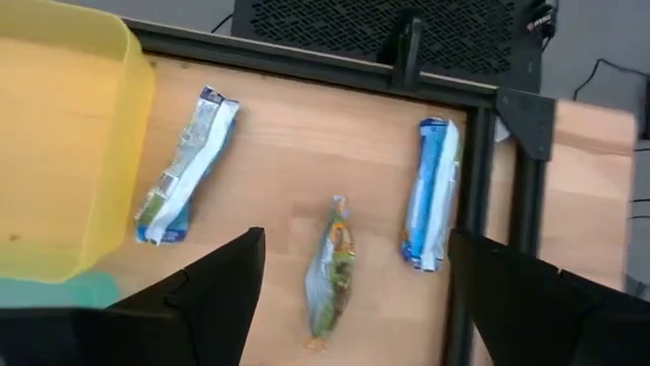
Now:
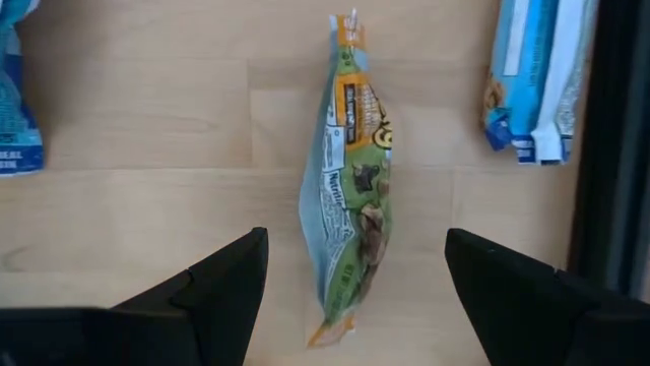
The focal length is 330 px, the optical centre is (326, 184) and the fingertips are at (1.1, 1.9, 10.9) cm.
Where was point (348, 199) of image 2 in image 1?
[331, 276]
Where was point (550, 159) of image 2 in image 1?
[428, 269]
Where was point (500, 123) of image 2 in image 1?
[407, 248]
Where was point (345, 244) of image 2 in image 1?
[327, 298]
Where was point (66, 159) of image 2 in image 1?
[193, 237]
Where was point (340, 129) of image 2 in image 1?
[332, 244]
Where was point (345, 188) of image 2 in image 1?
[330, 271]
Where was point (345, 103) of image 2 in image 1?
[336, 234]
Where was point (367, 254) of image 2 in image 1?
[337, 304]
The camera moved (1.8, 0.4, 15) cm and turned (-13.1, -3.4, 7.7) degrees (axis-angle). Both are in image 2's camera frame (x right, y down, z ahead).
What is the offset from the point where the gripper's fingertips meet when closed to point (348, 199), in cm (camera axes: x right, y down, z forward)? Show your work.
Same point in image 1: (331, 276)
Lens distortion: small
Corrected for the turn = (331, 276) rotated by (13.1, 3.4, -7.7) degrees = (357, 196)
Disparity in x = 357 - 348 = 9 px, too small to triangulate
Estimated depth ~ 11.7 cm
Right of the camera = (x - centre x) * depth / focal length = (348 - 326) * 11.7 / 330 = 0.8 cm
Down from the camera = (y - centre y) * depth / focal length = (199 - 184) * 11.7 / 330 = 0.5 cm
Offset = (right, down, depth) - fingertips = (0.8, 0.5, 11.7) - (1.1, 1.9, 10.9) = (-0.3, -1.4, 0.8) cm
Between the fingers? maybe
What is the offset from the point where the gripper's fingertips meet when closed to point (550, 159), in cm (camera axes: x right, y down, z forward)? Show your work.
Same point in image 1: (428, 269)
Lens distortion: small
Corrected for the turn = (428, 269) rotated by (13.1, 3.4, -7.7) degrees = (452, 177)
Disparity in x = 452 - 550 = -98 px
Pixels from centre = 452 - 326 = 126 px
Depth = (focal length * move right - pixels from centre * move ahead) / disparity = (330 * 1.8 - 126 * 15) / (-98) = (594 - 1890) / (-98) = -1296 / (-98) = 13.2 cm
Right of the camera ~ 9.1 cm
Down from the camera ~ -1.0 cm
Offset = (right, down, depth) - fingertips = (9.1, -1.0, 13.2) - (1.1, 1.9, 10.9) = (8.0, -2.9, 2.3) cm
Between the fingers? no
